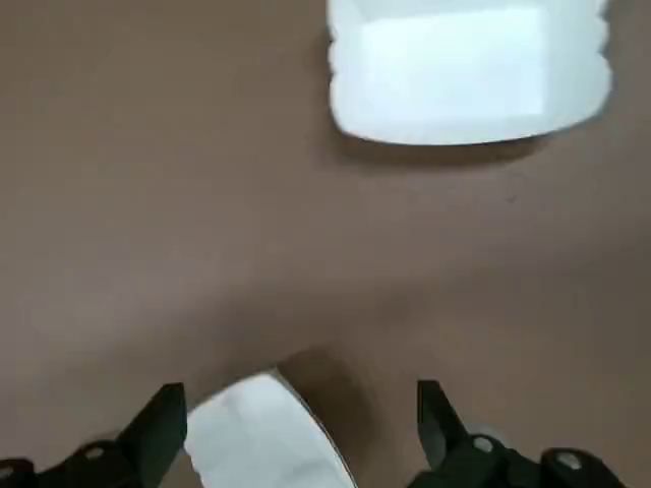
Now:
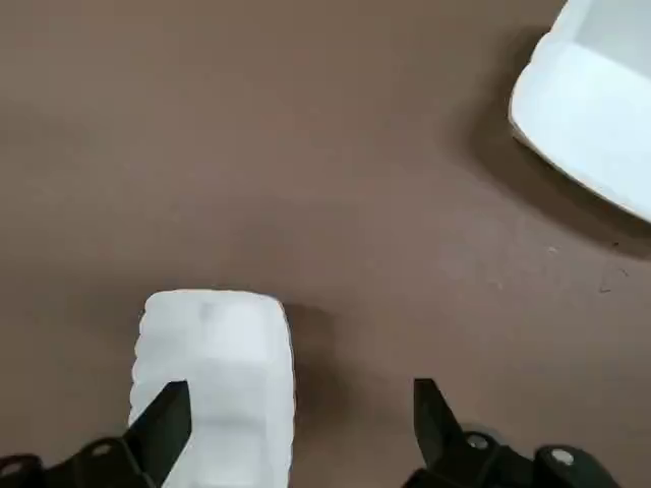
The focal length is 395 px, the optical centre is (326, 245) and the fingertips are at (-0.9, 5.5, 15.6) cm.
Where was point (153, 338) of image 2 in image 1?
[202, 448]
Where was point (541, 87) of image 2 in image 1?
[360, 84]
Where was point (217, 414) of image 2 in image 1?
[286, 472]
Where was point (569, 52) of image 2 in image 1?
[365, 34]
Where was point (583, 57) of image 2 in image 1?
[379, 28]
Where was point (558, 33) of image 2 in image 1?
[345, 25]
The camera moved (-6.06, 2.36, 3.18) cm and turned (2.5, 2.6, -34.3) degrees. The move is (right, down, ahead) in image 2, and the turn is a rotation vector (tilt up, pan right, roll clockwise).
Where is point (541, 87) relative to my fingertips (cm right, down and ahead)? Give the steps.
Same point in image 1: (360, 84)
Lens distortion: small
With the camera's turn undone = (360, 84) rotated by (-2.5, -2.6, 34.3) degrees = (421, 145)
Parallax in x = 421 - 541 = -120 px
Pixels from centre = 421 - 326 = 95 px
Depth = (focal length * move right - pixels from centre * move ahead) / parallax = (395 * (-6.06) - 95 * 3.18) / (-120) = (-2393.7 - 302.1) / (-120) = -2695.8 / (-120) = 22.5 cm
Right of the camera ~ 12.4 cm
Down from the camera ~ -9.1 cm
From the fingertips = (right, down, depth) - fingertips = (12.4, -9.1, 22.5) - (-0.9, 5.5, 15.6) = (13.3, -14.6, 6.9) cm
Between the fingers? no
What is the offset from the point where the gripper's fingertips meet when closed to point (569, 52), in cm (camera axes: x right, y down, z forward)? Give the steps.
Same point in image 1: (365, 34)
Lens distortion: small
With the camera's turn undone = (365, 34) rotated by (-2.5, -2.6, 34.3) degrees = (451, 108)
Parallax in x = 451 - 569 = -118 px
Pixels from centre = 451 - 326 = 125 px
Depth = (focal length * move right - pixels from centre * move ahead) / parallax = (395 * (-6.06) - 125 * 3.18) / (-118) = (-2393.7 - 397.5) / (-118) = -2791.2 / (-118) = 23.7 cm
Right of the camera ~ 14.7 cm
Down from the camera ~ -11.7 cm
From the fingertips = (right, down, depth) - fingertips = (14.7, -11.7, 23.7) - (-0.9, 5.5, 15.6) = (15.6, -17.2, 8.1) cm
Between the fingers? no
